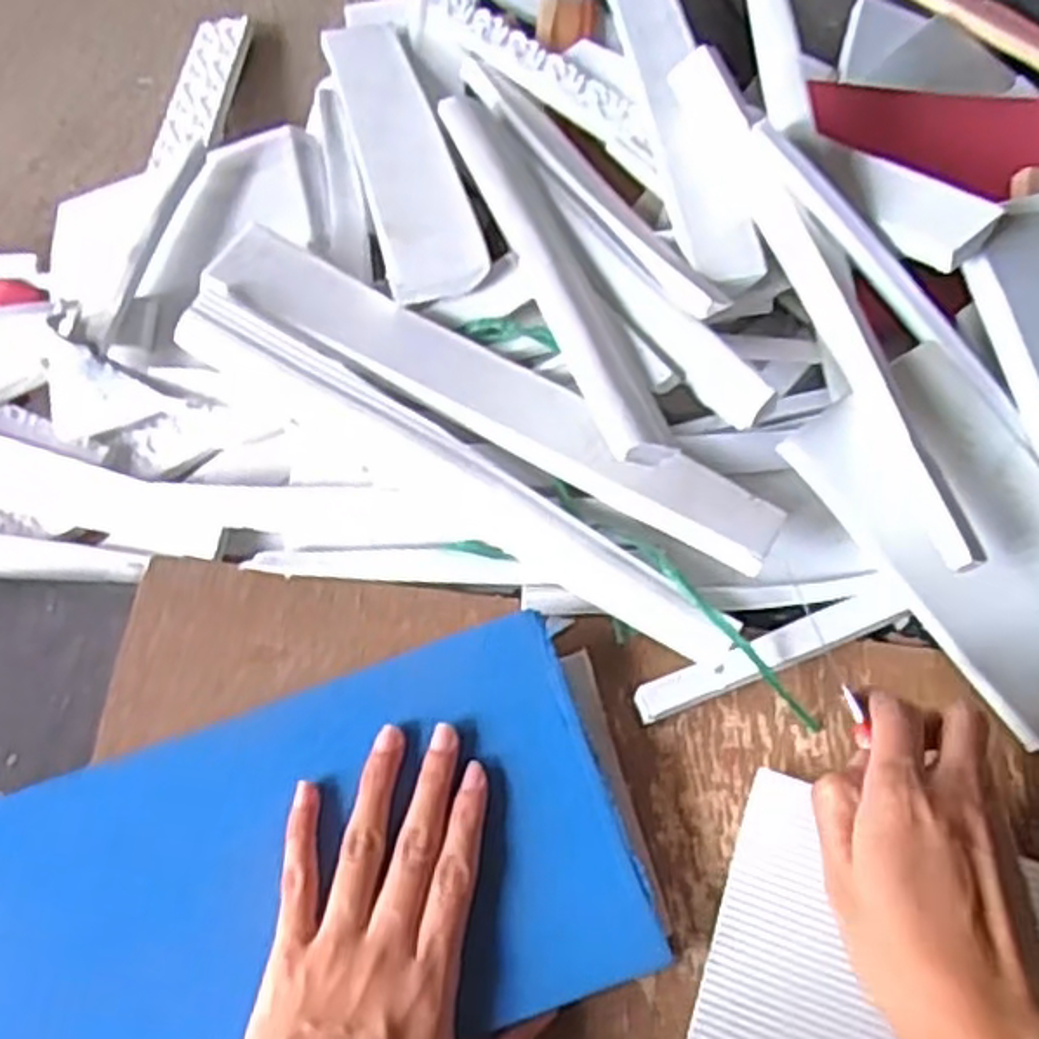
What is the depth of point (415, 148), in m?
0.562
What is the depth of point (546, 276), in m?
0.494
